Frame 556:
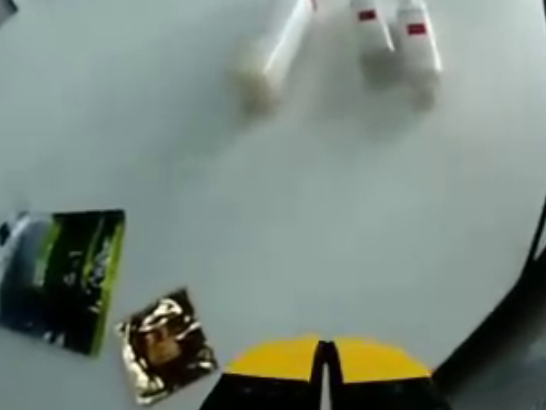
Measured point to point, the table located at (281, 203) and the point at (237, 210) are 31 millimetres apart.
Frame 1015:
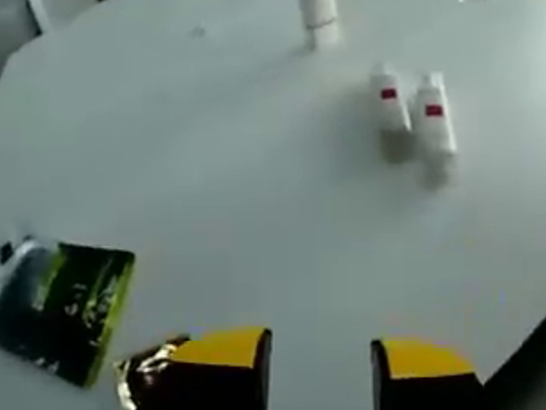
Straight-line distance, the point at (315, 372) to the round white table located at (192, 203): 174 millimetres.
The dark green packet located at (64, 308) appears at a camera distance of 277 millimetres.
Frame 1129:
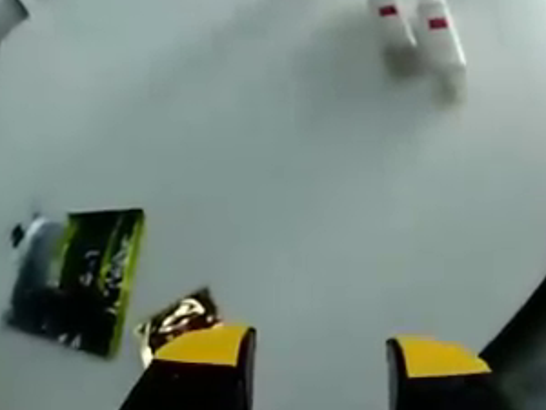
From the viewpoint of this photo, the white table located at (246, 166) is 281 millimetres away.
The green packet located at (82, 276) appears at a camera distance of 280 millimetres.
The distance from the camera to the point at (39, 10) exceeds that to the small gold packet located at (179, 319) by 576 millimetres.
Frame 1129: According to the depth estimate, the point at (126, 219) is 292 millimetres from the camera.
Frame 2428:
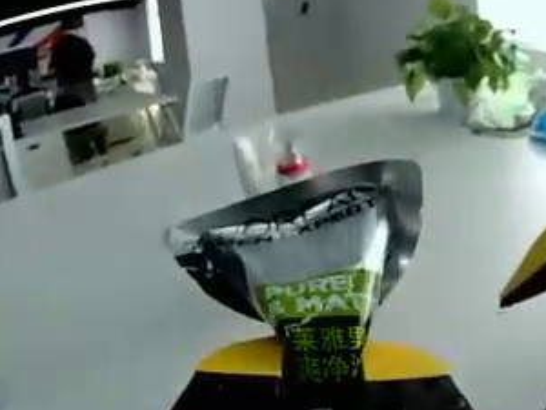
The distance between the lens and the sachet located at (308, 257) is 109 millimetres.
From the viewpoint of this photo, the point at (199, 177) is 877 millimetres away.
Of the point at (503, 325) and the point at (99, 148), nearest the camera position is the point at (503, 325).
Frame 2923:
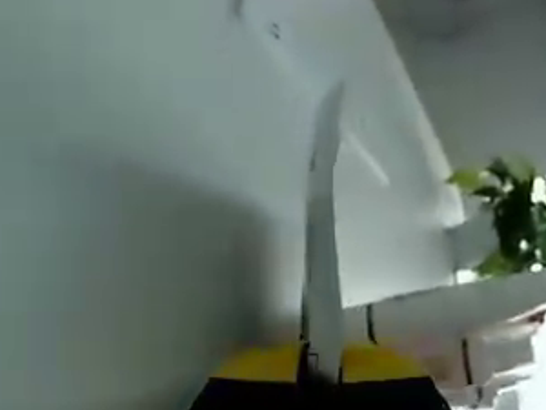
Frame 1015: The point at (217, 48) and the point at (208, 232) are 317 millimetres apart.
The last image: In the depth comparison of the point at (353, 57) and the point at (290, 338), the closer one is the point at (290, 338).
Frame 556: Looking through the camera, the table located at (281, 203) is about 258 millimetres away.
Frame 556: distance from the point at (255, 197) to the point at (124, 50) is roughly 304 millimetres
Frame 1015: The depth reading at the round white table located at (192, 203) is 323 millimetres.
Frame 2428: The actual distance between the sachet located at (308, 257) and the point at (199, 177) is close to 793 millimetres.
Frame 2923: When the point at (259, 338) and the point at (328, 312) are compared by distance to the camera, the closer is the point at (328, 312).
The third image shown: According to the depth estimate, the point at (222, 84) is 339 millimetres from the camera.
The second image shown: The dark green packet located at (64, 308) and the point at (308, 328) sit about 198 millimetres from each other.
